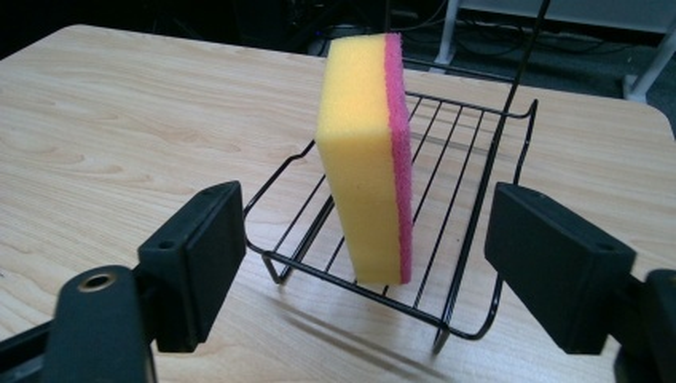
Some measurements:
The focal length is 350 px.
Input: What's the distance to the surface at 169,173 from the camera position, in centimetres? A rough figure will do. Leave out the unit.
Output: 31
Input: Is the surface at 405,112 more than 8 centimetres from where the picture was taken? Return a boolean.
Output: True
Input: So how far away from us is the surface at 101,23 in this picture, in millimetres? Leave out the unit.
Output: 1126
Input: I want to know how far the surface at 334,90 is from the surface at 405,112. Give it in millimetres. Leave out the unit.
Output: 28
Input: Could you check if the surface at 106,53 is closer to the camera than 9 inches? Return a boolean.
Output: False
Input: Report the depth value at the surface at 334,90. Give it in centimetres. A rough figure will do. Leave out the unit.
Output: 13
